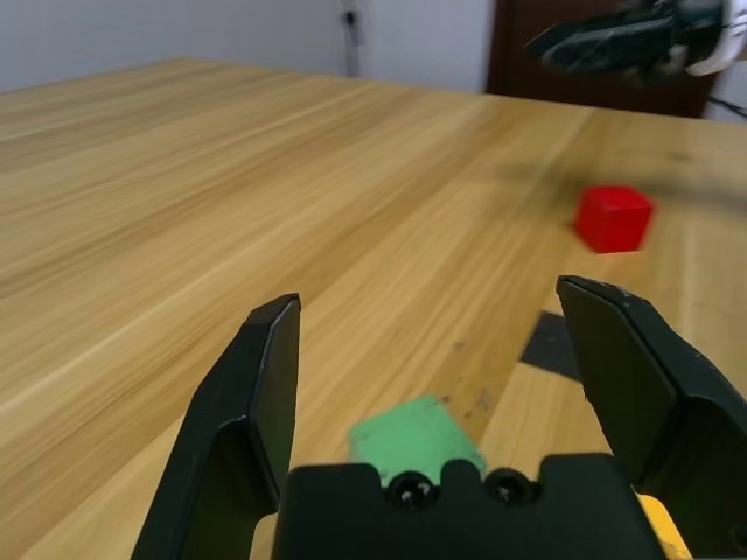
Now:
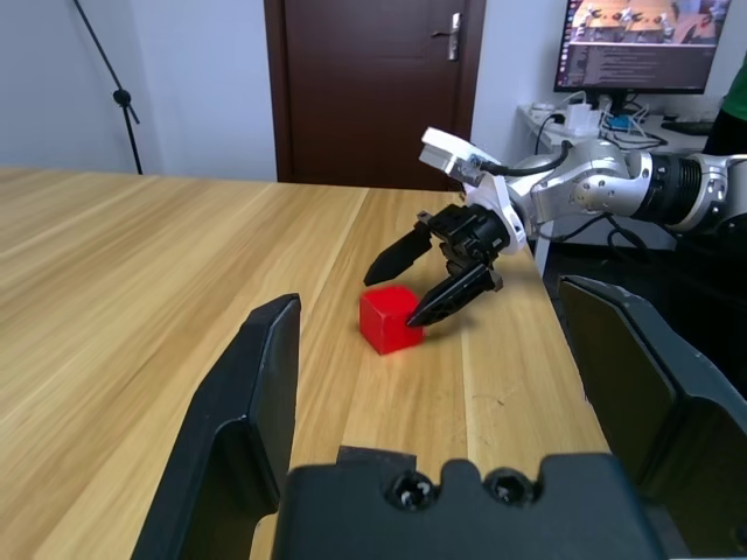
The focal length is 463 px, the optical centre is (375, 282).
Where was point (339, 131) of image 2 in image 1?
hidden
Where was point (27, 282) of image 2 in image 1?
[279, 150]
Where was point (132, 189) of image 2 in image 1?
[355, 92]
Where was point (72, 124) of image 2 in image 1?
[305, 42]
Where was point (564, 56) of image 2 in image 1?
out of view
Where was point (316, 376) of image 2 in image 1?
[522, 256]
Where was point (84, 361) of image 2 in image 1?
[322, 209]
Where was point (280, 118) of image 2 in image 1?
[494, 44]
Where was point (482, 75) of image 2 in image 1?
out of view
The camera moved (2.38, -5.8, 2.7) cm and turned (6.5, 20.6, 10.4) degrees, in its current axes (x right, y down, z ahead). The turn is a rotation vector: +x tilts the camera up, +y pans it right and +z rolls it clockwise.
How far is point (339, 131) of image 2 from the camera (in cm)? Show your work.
Match in image 1: hidden, so can't triangulate
Depth by eye ≈ 189.1 cm
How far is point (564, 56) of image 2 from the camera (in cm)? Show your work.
Match in image 1: out of view, so can't triangulate
Depth by eye ≈ 150.2 cm
